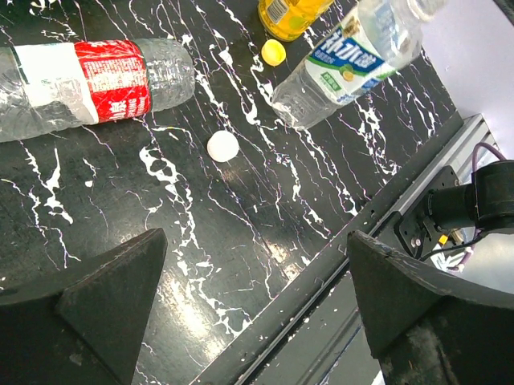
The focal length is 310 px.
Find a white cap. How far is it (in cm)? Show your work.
Location: (222, 144)
Edges: (212, 158), (234, 135)
Size in the image = √((234 - 212)² + (158 - 135)²) = 32 px
True size ≈ 3.3 cm
Distance from the camera = focal length · true size / size in the image = 310 · 3.3 / 32 = 32.0 cm
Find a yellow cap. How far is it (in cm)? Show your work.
Location: (274, 51)
Edges: (264, 44), (282, 61)
Size in the image = √((282 - 264)² + (61 - 44)²) = 25 px
True size ≈ 2.9 cm
Distance from the camera = focal length · true size / size in the image = 310 · 2.9 / 25 = 36.0 cm
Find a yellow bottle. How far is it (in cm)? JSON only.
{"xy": [286, 18], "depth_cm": 37.7}
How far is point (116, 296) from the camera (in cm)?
9.7
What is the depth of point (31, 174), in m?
0.249
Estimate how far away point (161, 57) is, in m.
0.258
